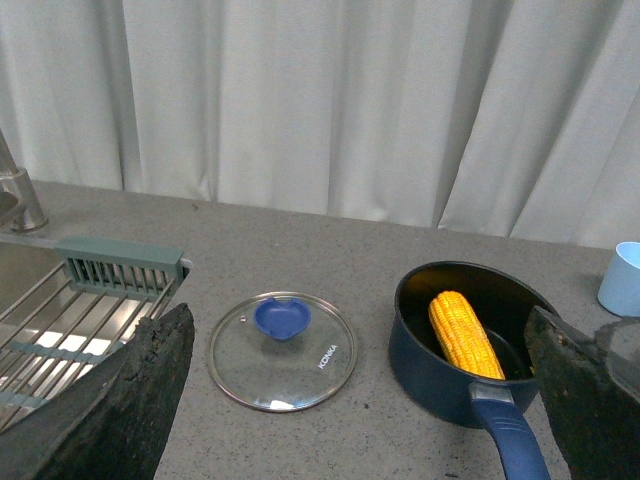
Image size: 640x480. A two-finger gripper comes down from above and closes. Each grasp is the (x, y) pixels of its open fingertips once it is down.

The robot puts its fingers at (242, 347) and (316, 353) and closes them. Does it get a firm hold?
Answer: Yes

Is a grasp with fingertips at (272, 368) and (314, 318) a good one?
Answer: Yes

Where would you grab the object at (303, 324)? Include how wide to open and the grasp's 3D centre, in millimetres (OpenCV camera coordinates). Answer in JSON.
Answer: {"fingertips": [[244, 335], [319, 334]], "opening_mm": 83, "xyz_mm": [-41, 97, 440]}

